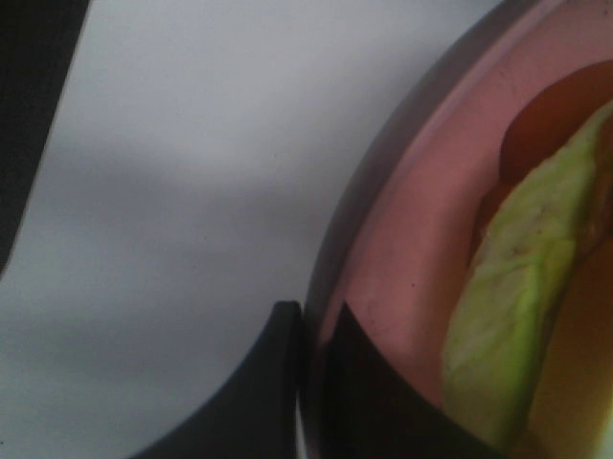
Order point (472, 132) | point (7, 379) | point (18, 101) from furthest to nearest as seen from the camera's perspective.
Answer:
point (7, 379) → point (18, 101) → point (472, 132)

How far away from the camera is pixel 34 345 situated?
20.3 cm

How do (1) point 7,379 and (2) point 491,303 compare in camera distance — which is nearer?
(2) point 491,303

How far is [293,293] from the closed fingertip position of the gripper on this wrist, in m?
0.12

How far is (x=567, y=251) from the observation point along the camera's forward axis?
11.7 centimetres

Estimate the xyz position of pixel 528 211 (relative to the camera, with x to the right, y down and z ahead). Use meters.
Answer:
(0.054, 0.000, 0.118)

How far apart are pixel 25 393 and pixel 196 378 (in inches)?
2.85

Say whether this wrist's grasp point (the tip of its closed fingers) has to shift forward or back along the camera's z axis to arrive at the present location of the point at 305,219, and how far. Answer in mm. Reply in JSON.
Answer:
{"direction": "forward", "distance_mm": 103}

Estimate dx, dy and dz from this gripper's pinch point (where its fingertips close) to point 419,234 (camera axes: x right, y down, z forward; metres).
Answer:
(0.028, -0.025, 0.000)

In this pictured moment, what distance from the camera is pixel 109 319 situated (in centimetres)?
21.0

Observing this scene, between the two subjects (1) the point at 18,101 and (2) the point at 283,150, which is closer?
(1) the point at 18,101

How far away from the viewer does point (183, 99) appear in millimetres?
193

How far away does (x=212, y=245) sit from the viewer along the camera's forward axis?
0.699 feet

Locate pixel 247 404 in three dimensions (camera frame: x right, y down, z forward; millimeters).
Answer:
(-9, 30, 73)

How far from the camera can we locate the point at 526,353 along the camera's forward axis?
11.6cm

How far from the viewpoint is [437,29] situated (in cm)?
21.7

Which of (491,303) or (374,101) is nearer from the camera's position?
(491,303)

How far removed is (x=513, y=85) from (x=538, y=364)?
0.07 m

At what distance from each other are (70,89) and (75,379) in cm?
12.5

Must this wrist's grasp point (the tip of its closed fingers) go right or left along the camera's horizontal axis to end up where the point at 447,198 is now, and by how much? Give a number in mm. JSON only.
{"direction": "right", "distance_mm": 35}

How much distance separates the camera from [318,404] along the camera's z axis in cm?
9.8

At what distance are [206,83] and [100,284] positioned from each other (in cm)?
9.6

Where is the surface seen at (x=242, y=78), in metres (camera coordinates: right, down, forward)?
(-0.026, -0.054, 0.197)

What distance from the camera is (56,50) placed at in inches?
6.91

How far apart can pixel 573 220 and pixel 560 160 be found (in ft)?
0.05

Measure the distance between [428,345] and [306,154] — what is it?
0.11 meters

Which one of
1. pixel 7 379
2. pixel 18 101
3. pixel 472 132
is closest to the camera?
pixel 472 132
